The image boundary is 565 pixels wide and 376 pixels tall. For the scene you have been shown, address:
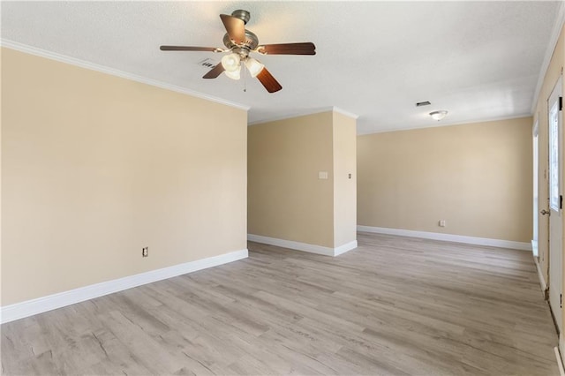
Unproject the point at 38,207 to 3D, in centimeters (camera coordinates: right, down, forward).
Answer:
(-234, 19, 274)

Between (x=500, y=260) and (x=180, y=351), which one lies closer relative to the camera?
(x=180, y=351)

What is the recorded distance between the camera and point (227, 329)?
243 cm

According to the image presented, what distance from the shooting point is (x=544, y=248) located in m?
3.39

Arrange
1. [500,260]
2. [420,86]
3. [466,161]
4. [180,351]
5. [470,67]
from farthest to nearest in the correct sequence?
[466,161]
[500,260]
[420,86]
[470,67]
[180,351]

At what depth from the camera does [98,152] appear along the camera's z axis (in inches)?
123

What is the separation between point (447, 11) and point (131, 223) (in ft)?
12.0

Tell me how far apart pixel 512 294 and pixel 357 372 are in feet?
7.94

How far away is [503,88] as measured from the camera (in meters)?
3.75

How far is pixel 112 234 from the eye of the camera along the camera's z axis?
3.23 metres

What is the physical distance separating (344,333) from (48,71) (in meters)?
3.68

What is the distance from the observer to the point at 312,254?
4.95m

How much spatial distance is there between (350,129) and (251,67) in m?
3.41

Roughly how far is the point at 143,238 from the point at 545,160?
4.72 meters

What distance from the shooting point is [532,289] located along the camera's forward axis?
10.8 feet

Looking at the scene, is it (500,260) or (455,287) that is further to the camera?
(500,260)

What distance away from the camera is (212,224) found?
4277mm

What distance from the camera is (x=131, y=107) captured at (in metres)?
3.37

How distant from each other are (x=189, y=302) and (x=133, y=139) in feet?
6.48

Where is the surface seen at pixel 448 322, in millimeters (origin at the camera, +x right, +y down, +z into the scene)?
(1464, 1191, 2529)

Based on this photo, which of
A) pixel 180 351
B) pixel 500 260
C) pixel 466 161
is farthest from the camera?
pixel 466 161

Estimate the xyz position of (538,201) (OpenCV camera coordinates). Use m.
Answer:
(3.46, 0.18, 3.86)

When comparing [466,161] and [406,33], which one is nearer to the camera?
[406,33]
